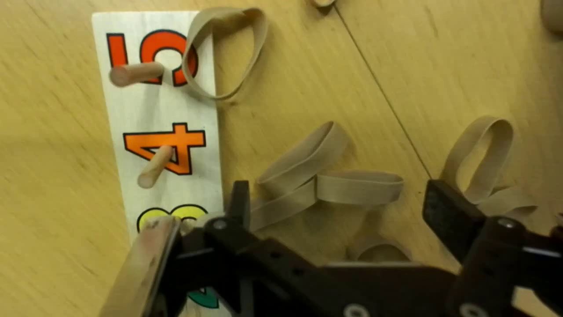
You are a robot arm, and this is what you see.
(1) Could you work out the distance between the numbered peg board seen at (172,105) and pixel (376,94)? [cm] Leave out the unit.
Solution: 10.9
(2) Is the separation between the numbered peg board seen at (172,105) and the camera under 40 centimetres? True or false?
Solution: True.
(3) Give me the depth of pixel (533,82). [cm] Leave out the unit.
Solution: 18.6
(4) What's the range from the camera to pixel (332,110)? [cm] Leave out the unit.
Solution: 18.0
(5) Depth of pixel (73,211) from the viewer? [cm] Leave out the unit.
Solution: 18.5
